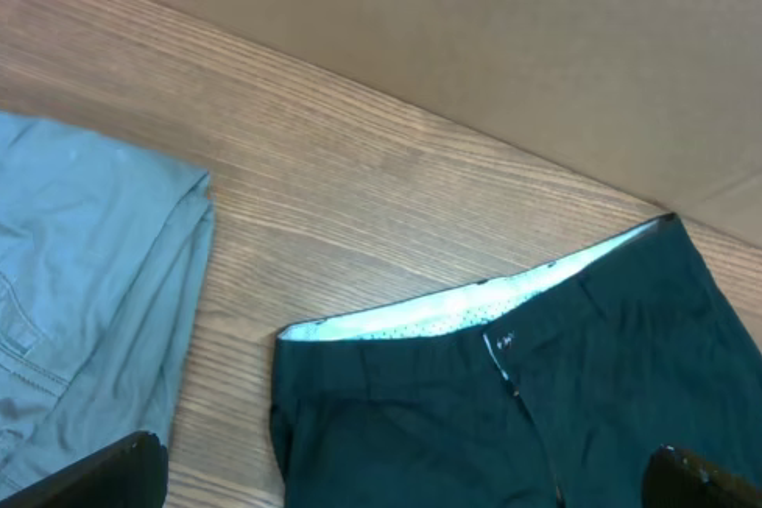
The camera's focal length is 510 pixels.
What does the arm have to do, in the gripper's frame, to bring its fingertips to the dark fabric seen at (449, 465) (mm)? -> right 34, down 247 and forward 237
